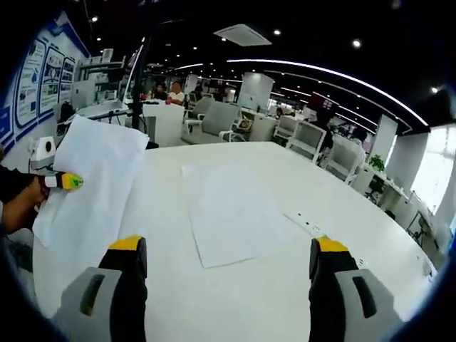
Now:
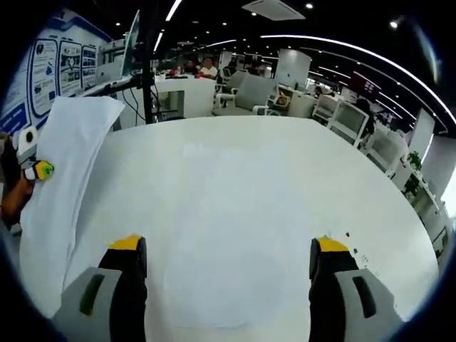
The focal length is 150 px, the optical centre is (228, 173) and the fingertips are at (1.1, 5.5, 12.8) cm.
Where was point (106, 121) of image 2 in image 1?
[139, 147]
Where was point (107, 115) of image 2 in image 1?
[139, 143]
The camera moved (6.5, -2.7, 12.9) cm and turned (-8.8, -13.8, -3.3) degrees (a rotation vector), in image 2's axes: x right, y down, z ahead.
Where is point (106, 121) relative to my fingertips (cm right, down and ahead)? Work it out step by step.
Same point in image 1: (139, 147)
Lens distortion: too large to triangulate
Depth by eye ≈ 15.3 cm
Right of the camera ≈ -17.6 cm
Down from the camera ≈ -7.4 cm
Offset = (right, down, depth) - fingertips = (-17.6, -7.4, 15.3) - (1.1, 5.5, 12.8) = (-18.7, -12.9, 2.5) cm
Between the fingers? no
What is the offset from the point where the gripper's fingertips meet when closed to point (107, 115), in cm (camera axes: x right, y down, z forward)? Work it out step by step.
Same point in image 1: (139, 143)
Lens distortion: too large to triangulate
Depth by eye ≈ 15.5 cm
Right of the camera ≈ -17.7 cm
Down from the camera ≈ -8.4 cm
Offset = (right, down, depth) - fingertips = (-17.7, -8.4, 15.5) - (1.1, 5.5, 12.8) = (-18.8, -13.9, 2.7) cm
Between the fingers? no
